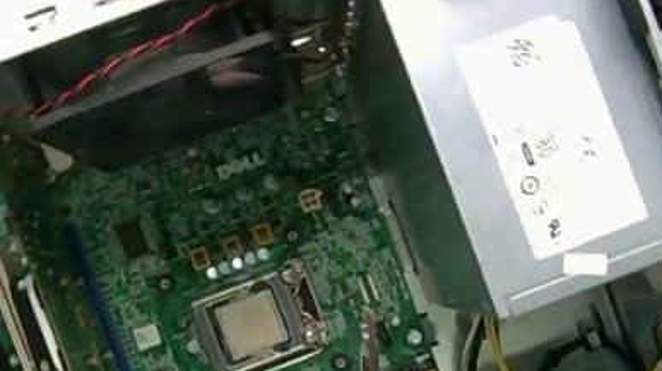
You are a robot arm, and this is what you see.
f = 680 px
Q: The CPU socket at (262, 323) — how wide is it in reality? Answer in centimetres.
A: 6.6
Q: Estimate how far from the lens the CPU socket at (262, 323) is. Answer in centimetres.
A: 36.8
